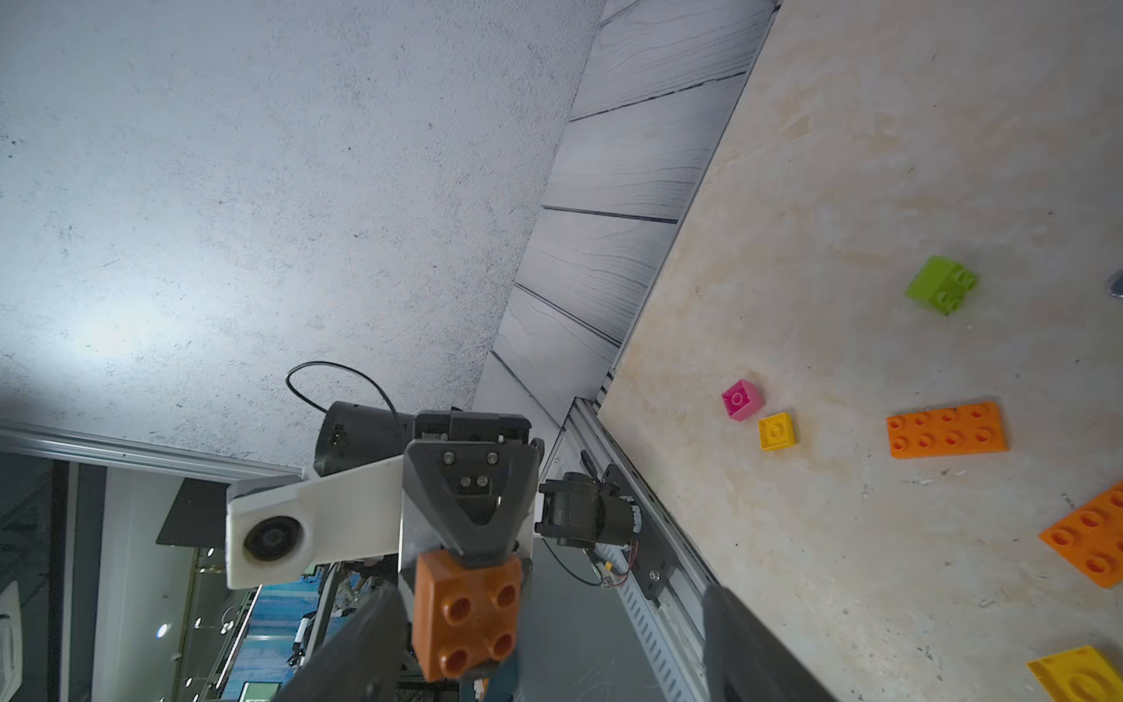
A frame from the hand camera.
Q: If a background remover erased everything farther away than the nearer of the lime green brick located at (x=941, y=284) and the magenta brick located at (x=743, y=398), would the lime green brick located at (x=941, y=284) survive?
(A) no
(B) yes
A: B
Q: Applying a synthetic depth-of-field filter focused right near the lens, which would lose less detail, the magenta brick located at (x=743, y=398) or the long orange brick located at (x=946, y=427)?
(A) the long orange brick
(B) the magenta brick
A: A
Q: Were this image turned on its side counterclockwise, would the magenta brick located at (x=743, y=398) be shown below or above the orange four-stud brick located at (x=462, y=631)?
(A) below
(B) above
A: B
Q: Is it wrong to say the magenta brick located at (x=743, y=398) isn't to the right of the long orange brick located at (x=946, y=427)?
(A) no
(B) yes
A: A
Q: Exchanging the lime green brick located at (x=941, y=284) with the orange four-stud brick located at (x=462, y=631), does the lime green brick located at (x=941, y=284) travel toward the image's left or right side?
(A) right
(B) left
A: B
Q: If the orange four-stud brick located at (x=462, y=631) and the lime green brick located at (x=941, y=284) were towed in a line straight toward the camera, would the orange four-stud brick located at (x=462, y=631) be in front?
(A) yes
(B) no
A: A
